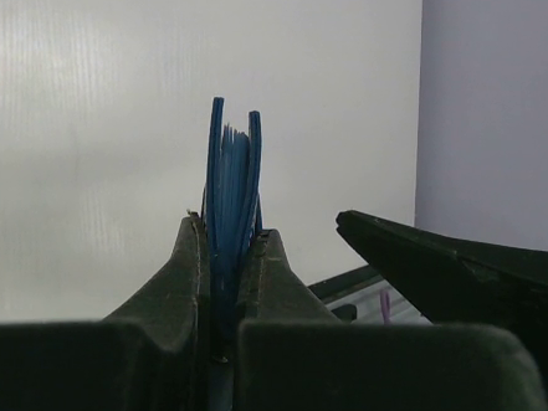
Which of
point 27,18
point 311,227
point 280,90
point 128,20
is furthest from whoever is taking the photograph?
point 311,227

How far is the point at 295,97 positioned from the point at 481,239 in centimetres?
39.8

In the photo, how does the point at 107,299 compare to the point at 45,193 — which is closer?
the point at 45,193

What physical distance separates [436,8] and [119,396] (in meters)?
0.82

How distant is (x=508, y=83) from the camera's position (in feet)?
2.26

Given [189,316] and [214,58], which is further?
[214,58]

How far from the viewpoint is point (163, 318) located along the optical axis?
80 millimetres

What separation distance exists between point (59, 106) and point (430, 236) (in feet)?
0.93

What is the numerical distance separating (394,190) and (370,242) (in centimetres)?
55.2

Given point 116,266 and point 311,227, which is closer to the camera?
point 116,266

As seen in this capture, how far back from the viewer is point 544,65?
0.65m

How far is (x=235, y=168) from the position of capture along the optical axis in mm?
137

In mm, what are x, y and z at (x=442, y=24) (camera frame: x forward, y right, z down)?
(738, 262, -280)

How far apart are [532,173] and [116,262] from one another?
0.58 meters

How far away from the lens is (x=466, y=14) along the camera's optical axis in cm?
71.4

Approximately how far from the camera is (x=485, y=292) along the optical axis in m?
0.17

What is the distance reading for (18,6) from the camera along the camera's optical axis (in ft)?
1.04

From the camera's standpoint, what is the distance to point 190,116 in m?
0.43

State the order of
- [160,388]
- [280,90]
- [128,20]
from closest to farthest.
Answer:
[160,388]
[128,20]
[280,90]

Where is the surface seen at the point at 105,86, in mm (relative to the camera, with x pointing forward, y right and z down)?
(370, -131, -93)

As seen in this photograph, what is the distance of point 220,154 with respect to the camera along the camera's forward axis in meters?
0.14

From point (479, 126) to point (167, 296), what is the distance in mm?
726

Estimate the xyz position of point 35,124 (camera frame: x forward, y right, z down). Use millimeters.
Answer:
(337, -169, -57)
